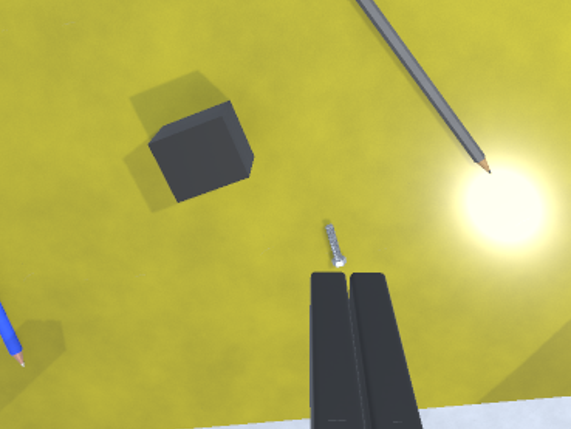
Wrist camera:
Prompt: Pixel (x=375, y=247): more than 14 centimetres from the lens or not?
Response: yes

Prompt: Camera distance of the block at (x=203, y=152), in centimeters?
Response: 29.2 centimetres

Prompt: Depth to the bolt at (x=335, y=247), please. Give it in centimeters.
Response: 34.5 centimetres

